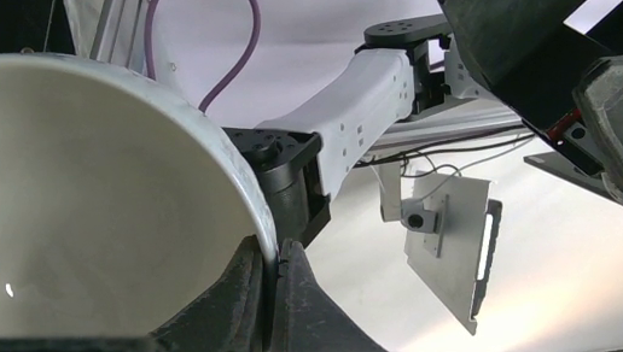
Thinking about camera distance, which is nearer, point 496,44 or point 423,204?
point 496,44

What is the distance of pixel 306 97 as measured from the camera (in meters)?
0.682

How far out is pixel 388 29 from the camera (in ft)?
1.688

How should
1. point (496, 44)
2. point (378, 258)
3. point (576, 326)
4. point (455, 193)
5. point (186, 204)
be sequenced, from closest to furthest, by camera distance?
point (186, 204), point (496, 44), point (455, 193), point (378, 258), point (576, 326)

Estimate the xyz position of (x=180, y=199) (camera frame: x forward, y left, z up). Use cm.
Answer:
(15.1, 3.8, -0.7)

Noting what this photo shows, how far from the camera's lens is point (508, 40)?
10.17 inches

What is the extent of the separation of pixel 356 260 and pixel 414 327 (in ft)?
1.860

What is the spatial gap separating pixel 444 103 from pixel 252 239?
0.462m

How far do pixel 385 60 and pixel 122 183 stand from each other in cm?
36.4

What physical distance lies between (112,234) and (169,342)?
0.095m

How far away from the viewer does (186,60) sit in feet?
2.034

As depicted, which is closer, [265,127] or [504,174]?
[265,127]

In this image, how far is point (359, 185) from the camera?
1131 millimetres

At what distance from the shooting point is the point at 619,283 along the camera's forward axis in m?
1.797

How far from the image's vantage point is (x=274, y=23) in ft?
1.943

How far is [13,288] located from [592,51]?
0.885 ft

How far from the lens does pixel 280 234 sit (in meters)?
0.323

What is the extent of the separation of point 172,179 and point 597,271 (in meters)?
1.855

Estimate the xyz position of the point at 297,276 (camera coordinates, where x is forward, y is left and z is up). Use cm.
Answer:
(10.8, 0.3, -2.1)

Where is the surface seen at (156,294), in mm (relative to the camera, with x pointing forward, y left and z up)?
(161, 49, -37)

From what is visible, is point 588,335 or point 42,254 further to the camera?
point 588,335

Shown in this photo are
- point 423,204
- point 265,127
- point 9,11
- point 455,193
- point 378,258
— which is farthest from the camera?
point 378,258

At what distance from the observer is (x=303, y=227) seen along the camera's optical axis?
339 mm
